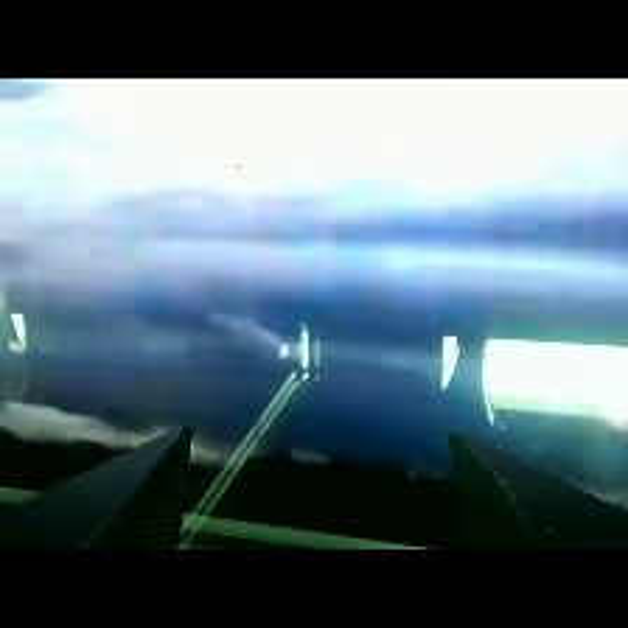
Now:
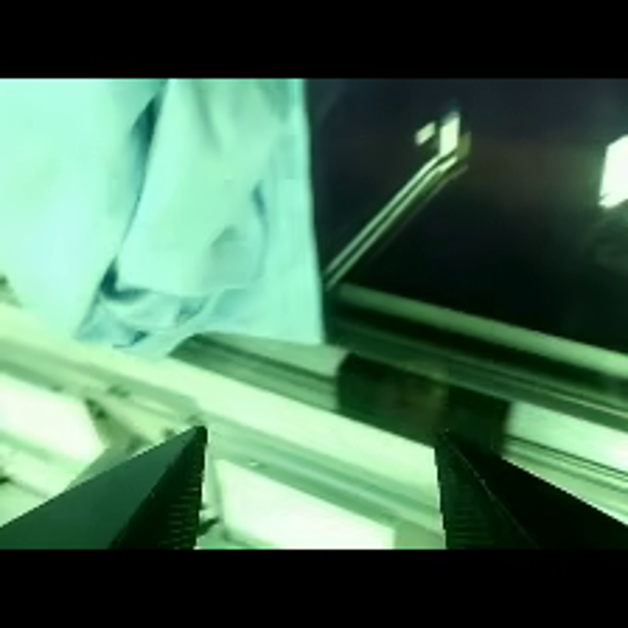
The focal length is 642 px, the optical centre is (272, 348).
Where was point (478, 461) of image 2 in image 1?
on the gripper
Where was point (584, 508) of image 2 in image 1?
on the gripper
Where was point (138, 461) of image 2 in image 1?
on the gripper
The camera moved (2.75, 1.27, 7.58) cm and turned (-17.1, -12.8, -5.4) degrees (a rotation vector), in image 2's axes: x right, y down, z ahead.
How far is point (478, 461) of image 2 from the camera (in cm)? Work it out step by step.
Same point in image 1: it moves with the camera, so can't triangulate
Depth ~ 14.1 cm
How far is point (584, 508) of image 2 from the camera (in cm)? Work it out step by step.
Same point in image 1: it moves with the camera, so can't triangulate
Depth ~ 11.6 cm
